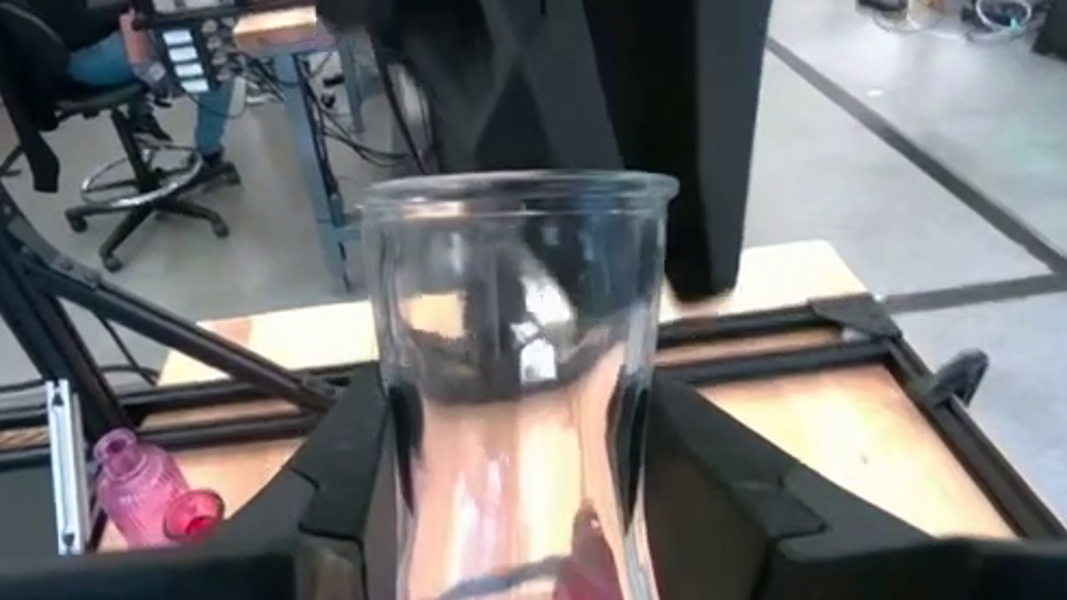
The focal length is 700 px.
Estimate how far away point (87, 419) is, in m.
0.623
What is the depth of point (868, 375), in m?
0.636
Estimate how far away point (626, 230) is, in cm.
9.1
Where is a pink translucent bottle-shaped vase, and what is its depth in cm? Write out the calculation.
Pixel: (143, 484)
Opposite edges: (98, 490), (186, 485)
Size in pixels = sqrt((186 - 98)^2 + (490 - 485)^2) = 88 px
Physical size ≈ 6.5 cm
Depth = focal length * physical size / size in pixels = 700 * 6.5 / 88 = 51.7 cm
